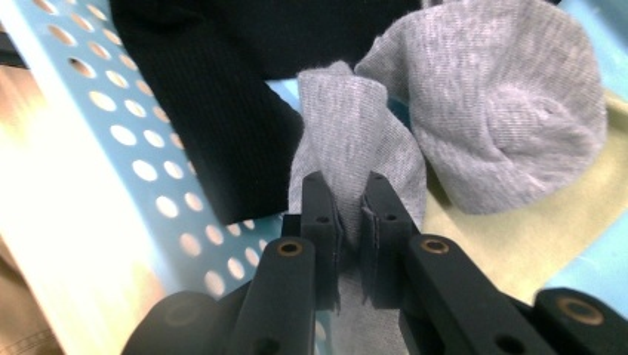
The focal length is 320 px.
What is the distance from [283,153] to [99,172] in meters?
0.077

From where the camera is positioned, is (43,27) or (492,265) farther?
(492,265)

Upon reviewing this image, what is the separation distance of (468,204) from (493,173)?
0.015 metres

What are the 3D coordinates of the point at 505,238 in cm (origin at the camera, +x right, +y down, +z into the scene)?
(8.4, 2.7, 14.0)

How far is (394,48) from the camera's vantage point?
0.116 metres

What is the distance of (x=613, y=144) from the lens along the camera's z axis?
5.37 inches

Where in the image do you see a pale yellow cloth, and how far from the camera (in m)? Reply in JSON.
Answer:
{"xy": [533, 222], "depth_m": 0.139}

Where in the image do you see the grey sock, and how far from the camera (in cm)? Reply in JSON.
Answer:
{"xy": [356, 139], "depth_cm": 9.0}

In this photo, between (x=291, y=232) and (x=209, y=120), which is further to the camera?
(x=209, y=120)

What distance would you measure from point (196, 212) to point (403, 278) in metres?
0.078

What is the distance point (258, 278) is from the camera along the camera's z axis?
6.2 cm

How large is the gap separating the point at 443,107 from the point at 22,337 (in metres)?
0.382

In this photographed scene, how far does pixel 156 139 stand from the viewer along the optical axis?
0.413 feet

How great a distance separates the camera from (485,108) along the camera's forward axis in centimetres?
10.9

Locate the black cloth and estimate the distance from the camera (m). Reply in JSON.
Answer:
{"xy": [206, 95], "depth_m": 0.152}

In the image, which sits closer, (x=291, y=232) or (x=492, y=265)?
(x=291, y=232)

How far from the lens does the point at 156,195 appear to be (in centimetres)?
10.6

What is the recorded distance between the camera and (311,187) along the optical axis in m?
0.096

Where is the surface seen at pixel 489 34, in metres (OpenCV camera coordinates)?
(0.057, -0.046, 0.104)

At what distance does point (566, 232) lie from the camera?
13.7 centimetres
